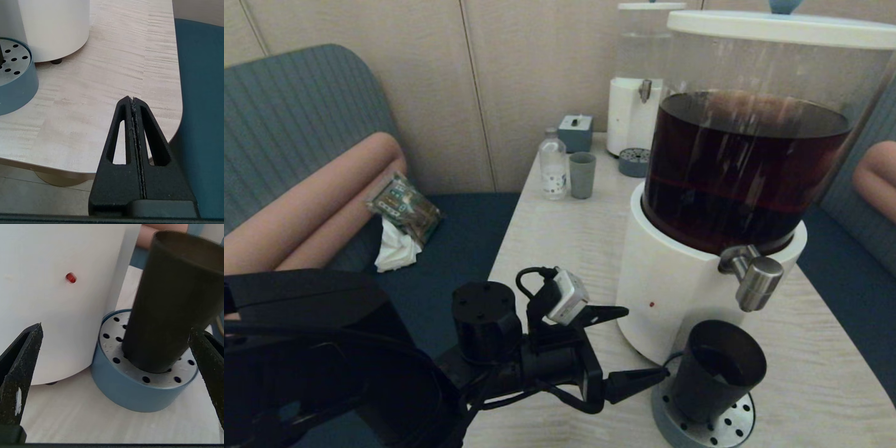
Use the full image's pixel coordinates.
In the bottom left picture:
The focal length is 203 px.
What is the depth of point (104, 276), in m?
0.153
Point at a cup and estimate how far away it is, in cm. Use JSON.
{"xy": [179, 302], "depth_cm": 14.3}
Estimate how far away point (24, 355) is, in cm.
9.9
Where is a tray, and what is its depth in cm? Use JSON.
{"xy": [135, 395], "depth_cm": 20.8}
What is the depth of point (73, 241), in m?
0.119
